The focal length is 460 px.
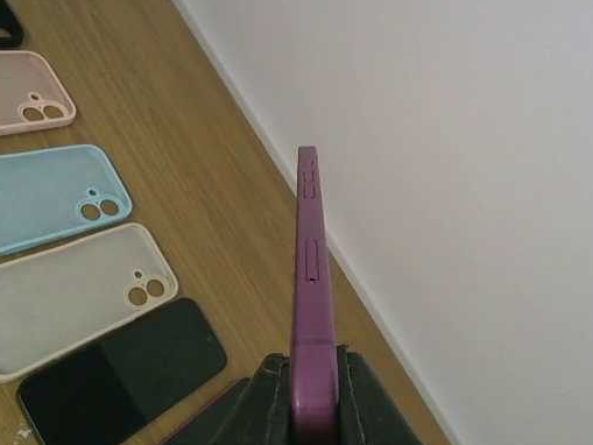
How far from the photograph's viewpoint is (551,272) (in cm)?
44.0

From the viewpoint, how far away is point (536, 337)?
46.9cm

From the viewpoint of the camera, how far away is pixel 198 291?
42.0 cm

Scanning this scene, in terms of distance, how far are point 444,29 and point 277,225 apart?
26.6 centimetres

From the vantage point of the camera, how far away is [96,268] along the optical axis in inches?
14.42

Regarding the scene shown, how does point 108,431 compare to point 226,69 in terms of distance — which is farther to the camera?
point 226,69

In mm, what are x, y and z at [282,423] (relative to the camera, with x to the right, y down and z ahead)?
(-2, 30, 68)

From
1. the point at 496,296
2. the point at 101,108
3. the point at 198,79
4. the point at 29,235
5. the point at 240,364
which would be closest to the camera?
the point at 29,235

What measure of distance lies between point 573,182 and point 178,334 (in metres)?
0.374

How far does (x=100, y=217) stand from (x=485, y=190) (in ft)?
1.191

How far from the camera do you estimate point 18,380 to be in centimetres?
30.4

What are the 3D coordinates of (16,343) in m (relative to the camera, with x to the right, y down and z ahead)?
(-0.187, 0.081, 0.309)

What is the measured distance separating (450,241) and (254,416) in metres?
0.462

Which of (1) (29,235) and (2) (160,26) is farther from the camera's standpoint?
(2) (160,26)

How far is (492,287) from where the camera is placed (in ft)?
1.580

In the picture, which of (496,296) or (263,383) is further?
(496,296)

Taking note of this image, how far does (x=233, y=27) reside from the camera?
58.0 centimetres

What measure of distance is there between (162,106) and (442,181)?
0.311 metres

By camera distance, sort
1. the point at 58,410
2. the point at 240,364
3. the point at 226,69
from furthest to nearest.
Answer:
the point at 226,69, the point at 240,364, the point at 58,410

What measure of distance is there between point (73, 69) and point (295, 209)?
27.5 centimetres

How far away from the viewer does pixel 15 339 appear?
0.310 metres

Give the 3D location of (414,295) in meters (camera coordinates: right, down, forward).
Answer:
(0.141, 0.087, 0.543)

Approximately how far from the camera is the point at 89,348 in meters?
0.334
